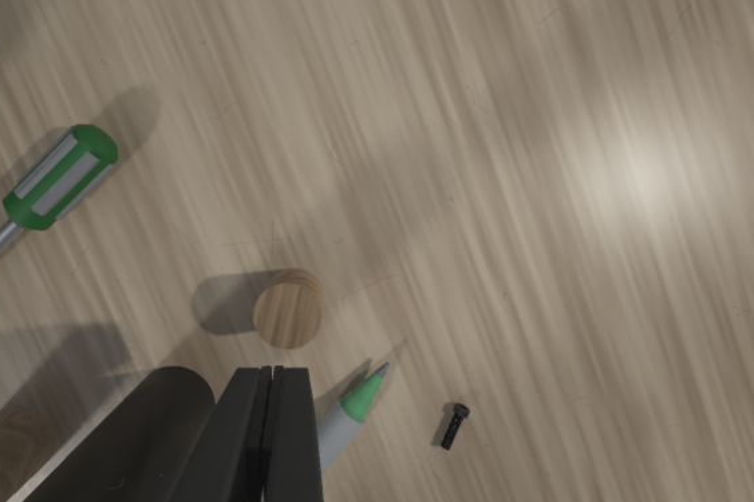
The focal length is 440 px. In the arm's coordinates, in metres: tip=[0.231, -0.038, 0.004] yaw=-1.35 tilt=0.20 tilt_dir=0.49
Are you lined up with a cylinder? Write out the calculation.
Cylinder: pixel (289, 309)
Spot straight below the gripper: (289, 336)
Error right in the picture ≈ 0.000 m
Error up in the picture ≈ 0.009 m
Picture right, in the arm's axes = (cos(yaw), sin(yaw)) = (cos(-1.35), sin(-1.35)) = (0.219, -0.976)
Picture up, in the arm's axes = (-sin(yaw), cos(yaw)) = (0.976, 0.219)
Move = error right × picture right + error up × picture up = 0.000 × (0.219, -0.976) + 0.009 × (0.976, 0.219) = (0.009, 0.002) m
Goal = tip + move = (0.231, -0.038) + (0.009, 0.002) = (0.240, -0.036) m
Distance to move = √(0.009² + 0.002²) = 0.009 m
Lined up (within 0.02 m)? 0.009 < 0.02, so yes
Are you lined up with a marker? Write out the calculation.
Marker: pixel (330, 439)
Spot straight below the gripper: (289, 336)
Error right in the picture ≈ 0.013 m
Error up in the picture ≈ -0.045 m
Picture right, in the arm's axes = (cos(yaw), sin(yaw)) = (cos(-1.35), sin(-1.35)) = (0.219, -0.976)
Picture up, in the arm's axes = (-sin(yaw), cos(yaw)) = (0.976, 0.219)
Move = error right × picture right + error up × picture up = 0.013 × (0.219, -0.976) + (-0.045) × (0.976, 0.219) = (-0.041, -0.023) m
Goal = tip + move = (0.231, -0.038) + (-0.041, -0.023) = (0.190, -0.061) m
Distance to move = √((-0.041)² + (-0.023)²) = 0.047 m
Lined up (within 0.02 m)? 0.047 ≥ 0.02, so no
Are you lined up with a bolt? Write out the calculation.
Bolt: pixel (454, 425)
Spot straight below the gripper: (289, 336)
Error right in the picture ≈ 0.063 m
Error up in the picture ≈ -0.043 m
Picture right, in the arm's axes = (cos(yaw), sin(yaw)) = (cos(-1.35), sin(-1.35)) = (0.219, -0.976)
Picture up, in the arm's axes = (-sin(yaw), cos(yaw)) = (0.976, 0.219)
Move = error right × picture right + error up × picture up = 0.063 × (0.219, -0.976) + (-0.043) × (0.976, 0.219) = (-0.028, -0.071) m
Goal = tip + move = (0.231, -0.038) + (-0.028, -0.071) = (0.203, -0.109) m
Distance to move = √((-0.028)² + (-0.071)²) = 0.076 m
Lined up (within 0.02 m)? 0.076 ≥ 0.02, so no
